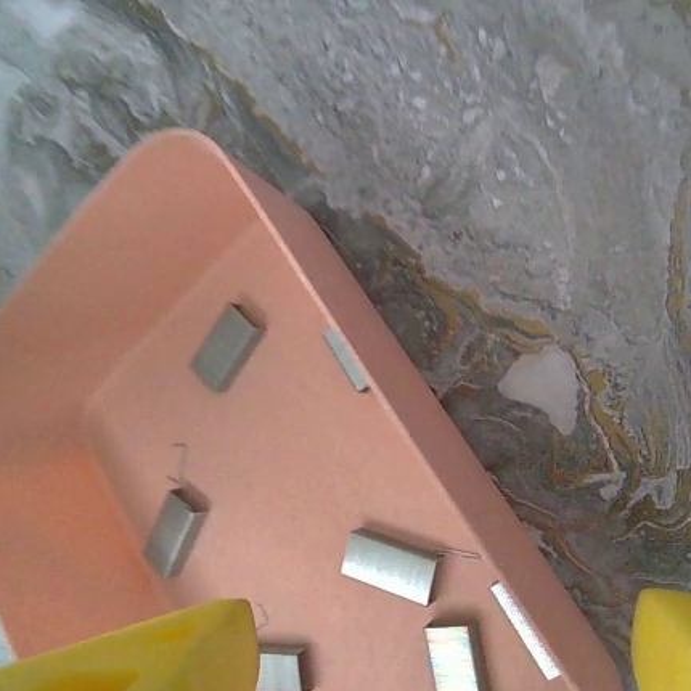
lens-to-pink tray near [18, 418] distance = 19.3 centimetres
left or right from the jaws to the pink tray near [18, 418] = left
